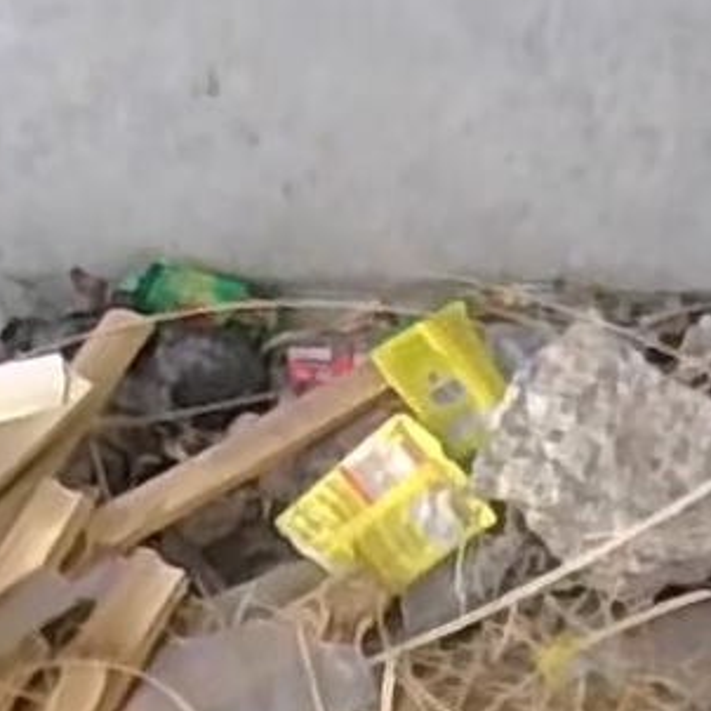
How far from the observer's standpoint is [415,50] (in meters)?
1.13

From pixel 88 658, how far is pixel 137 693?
0.128 feet

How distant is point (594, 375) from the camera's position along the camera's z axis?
1121mm

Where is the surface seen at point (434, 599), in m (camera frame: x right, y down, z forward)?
(0.052, 0.161, 1.106)

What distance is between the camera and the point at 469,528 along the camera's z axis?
1138 mm

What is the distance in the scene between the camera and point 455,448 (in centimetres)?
119.4

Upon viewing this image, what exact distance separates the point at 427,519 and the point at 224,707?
20.4 cm

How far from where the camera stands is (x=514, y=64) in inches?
44.30

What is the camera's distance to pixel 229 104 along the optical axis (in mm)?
1155

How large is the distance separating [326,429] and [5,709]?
1.080 feet

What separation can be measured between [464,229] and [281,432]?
0.659 feet

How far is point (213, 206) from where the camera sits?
120.6 cm

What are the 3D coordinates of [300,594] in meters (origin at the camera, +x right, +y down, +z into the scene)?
(-0.036, 0.156, 1.089)

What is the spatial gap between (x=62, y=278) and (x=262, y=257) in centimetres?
15.0

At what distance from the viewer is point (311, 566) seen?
111.4cm

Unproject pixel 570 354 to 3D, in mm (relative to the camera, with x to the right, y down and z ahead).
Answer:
(144, 0, 1134)

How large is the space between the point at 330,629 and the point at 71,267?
351 mm

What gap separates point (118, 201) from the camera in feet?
3.96
